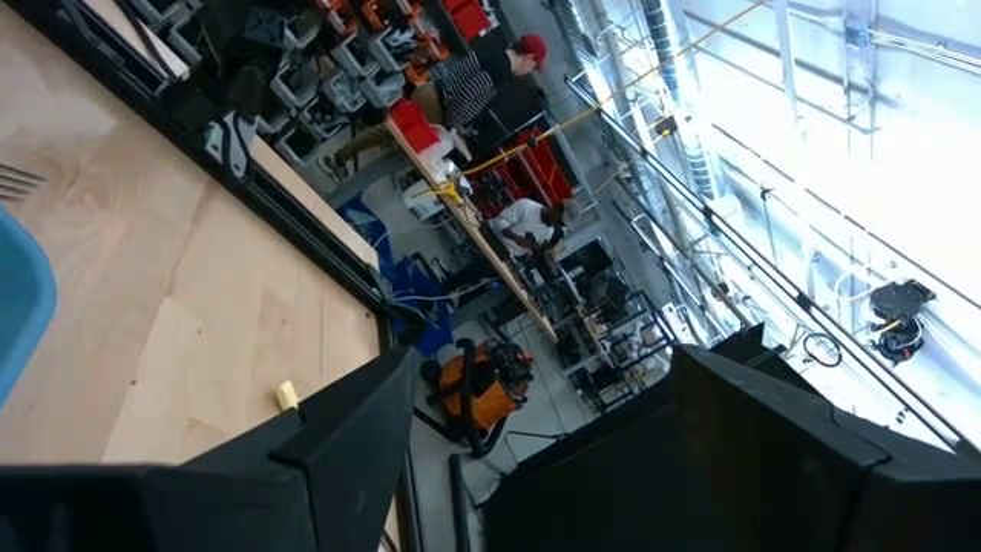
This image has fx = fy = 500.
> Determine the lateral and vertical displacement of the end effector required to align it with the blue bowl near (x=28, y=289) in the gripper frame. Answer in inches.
It's 11.3 in to the left and 2.0 in down.
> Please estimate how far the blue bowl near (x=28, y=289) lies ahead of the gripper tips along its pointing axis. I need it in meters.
0.175 m ahead.
